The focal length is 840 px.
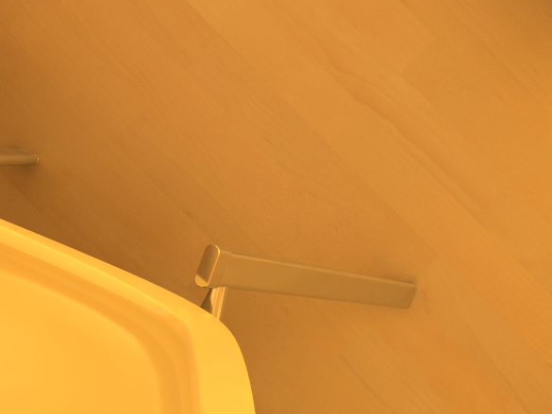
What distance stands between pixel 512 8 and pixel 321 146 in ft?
1.00

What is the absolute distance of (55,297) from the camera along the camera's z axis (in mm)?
669

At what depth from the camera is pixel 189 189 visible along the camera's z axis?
42.8 inches

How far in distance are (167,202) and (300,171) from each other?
0.18 metres

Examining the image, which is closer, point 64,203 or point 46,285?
point 46,285

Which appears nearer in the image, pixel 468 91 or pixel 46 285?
pixel 46 285

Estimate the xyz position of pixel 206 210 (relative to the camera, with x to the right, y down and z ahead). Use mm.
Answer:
(-89, 5, 1087)

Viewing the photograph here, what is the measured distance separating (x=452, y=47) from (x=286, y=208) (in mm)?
298

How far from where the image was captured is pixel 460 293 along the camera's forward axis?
107 centimetres

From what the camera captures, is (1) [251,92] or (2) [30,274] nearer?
(2) [30,274]

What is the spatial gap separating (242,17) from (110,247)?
0.34m

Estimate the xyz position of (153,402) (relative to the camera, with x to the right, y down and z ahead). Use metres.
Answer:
(-0.10, 0.15, 0.67)

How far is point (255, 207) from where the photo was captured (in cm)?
108

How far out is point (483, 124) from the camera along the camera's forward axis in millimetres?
1062

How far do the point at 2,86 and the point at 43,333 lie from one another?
20.7 inches

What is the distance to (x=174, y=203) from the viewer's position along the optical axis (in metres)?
1.09

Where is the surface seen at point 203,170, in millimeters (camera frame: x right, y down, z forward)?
(-93, -48, 1087)

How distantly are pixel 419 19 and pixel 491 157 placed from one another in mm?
200

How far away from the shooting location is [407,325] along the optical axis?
3.52ft

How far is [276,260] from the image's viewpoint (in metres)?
0.77

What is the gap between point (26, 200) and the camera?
1102 mm
